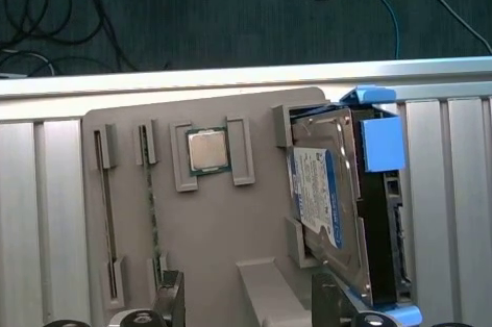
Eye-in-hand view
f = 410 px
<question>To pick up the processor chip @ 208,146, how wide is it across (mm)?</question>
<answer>32 mm</answer>
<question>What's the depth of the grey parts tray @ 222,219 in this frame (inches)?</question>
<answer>14 in</answer>
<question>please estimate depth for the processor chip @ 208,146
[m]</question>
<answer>0.34 m</answer>
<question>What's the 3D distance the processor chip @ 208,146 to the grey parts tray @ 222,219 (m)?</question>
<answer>0.06 m</answer>
